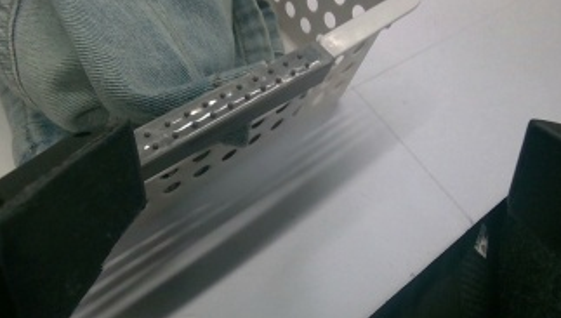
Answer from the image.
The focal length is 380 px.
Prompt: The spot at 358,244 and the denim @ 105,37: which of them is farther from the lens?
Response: spot at 358,244

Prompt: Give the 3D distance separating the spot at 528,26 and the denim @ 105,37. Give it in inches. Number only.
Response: 12.3

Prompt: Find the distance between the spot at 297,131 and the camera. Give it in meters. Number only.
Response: 0.216

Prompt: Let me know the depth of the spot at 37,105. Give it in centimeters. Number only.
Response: 15.6

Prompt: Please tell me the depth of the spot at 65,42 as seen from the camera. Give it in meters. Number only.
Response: 0.147

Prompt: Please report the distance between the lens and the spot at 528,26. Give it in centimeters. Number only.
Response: 29.2

